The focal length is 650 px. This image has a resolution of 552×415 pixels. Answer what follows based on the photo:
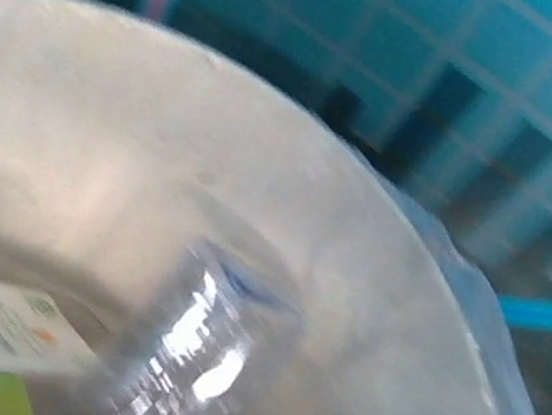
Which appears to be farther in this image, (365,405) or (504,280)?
(504,280)

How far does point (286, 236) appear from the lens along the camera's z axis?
247 millimetres

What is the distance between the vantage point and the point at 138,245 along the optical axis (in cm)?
28.8

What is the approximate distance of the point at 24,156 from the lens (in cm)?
25.4

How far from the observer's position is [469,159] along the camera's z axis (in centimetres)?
30.7

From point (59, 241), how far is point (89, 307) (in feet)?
0.133

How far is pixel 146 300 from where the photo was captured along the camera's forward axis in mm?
307

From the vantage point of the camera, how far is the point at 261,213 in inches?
9.81

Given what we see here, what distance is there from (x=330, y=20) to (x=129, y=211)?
0.409 feet

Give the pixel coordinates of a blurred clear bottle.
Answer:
(168, 382)

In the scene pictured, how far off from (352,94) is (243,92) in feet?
0.357

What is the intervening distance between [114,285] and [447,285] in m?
0.170

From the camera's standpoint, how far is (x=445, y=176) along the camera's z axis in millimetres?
319

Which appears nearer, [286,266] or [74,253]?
[286,266]

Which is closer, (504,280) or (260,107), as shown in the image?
(260,107)

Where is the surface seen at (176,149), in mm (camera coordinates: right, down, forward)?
(-37, -22, 248)

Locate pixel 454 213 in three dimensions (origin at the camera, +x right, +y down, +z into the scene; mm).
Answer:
(92, 3, 331)

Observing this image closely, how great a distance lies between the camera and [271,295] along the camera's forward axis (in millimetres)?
258
